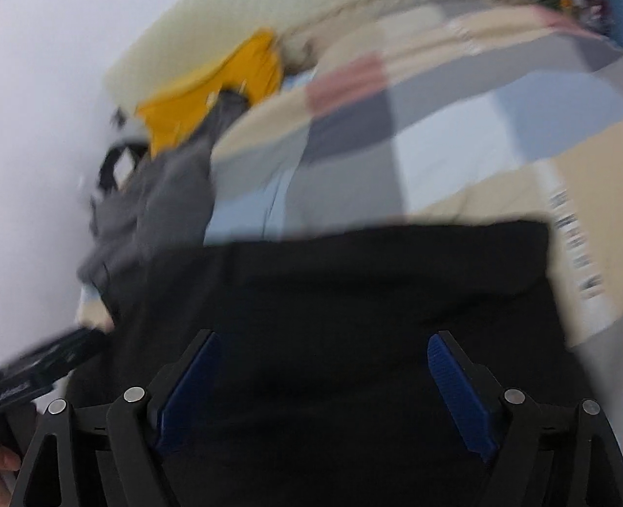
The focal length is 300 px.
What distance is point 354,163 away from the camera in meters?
0.459

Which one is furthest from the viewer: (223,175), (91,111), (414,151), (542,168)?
(91,111)

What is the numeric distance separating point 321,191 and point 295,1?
76.7cm

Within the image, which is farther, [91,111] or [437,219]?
[91,111]

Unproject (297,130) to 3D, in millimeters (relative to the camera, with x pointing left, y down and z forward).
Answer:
(31, -262, 605)

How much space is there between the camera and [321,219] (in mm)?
424

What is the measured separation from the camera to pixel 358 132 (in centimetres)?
49.9

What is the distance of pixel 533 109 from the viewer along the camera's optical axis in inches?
12.36

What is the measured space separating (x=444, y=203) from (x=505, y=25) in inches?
20.80

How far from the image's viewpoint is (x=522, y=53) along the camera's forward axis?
36.9 centimetres

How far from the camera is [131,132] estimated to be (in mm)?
1271

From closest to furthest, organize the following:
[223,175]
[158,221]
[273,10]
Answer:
1. [158,221]
2. [223,175]
3. [273,10]

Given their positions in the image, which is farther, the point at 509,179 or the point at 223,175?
the point at 223,175

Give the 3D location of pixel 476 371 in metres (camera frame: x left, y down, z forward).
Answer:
(-0.053, 0.038, 0.081)

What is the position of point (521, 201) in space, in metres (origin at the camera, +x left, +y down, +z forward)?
(-0.244, -0.061, 0.285)

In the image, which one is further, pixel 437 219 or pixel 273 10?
pixel 273 10

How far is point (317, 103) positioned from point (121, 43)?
1063mm

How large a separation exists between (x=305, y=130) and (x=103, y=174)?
1.337 m

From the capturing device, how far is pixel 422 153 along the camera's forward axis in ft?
1.297

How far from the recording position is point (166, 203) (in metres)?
0.572

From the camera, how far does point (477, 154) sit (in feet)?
1.123

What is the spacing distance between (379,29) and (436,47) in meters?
0.205

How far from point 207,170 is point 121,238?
0.308m
